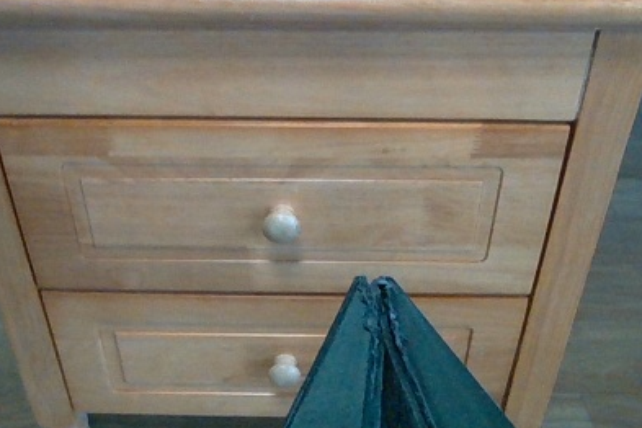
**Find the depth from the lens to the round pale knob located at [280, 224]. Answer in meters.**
Approx. 0.442 meters.

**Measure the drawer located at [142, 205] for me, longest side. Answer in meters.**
Approx. 0.375 meters.

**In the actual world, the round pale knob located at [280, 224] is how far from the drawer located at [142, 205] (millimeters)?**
Approx. 98 millimeters.

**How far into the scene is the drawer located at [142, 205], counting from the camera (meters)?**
Approx. 0.454 meters.

